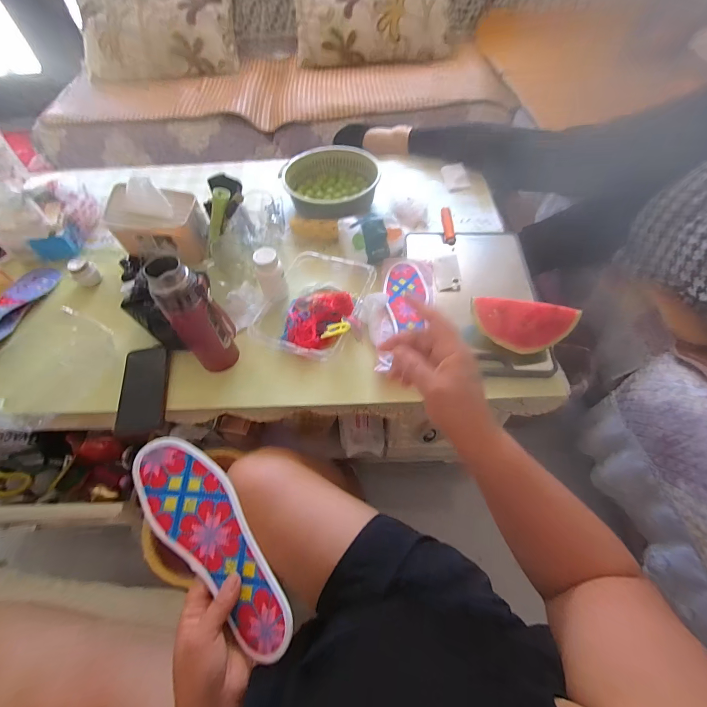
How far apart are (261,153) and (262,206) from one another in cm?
65.3

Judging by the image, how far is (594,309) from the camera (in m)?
0.94

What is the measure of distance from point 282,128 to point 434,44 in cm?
77.5

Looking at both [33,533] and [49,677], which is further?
[33,533]

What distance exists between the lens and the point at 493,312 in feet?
1.89

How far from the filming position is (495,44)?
164.8cm

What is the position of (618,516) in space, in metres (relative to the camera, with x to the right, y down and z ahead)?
(0.647, 0.397, 0.850)

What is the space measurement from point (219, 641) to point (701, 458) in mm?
787

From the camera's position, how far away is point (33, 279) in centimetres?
75.3

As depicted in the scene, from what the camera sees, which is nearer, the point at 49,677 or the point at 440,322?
the point at 440,322

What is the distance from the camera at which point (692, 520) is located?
61.3cm

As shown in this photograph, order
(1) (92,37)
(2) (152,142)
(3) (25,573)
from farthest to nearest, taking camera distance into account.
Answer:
(1) (92,37) > (2) (152,142) > (3) (25,573)

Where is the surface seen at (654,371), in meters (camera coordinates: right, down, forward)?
(0.622, 0.037, 0.719)

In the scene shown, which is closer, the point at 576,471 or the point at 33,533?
the point at 33,533

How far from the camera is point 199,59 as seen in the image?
4.789 feet

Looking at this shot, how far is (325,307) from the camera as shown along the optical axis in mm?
648

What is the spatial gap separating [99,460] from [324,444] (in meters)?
0.51

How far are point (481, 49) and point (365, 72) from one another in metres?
0.63

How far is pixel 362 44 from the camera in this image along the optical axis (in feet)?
4.73

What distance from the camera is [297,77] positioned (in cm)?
146.2

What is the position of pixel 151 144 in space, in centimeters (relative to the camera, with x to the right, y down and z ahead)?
(-76.7, -79.4, 132.1)

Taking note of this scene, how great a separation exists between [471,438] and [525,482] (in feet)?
0.23

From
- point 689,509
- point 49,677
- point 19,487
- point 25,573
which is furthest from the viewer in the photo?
point 19,487
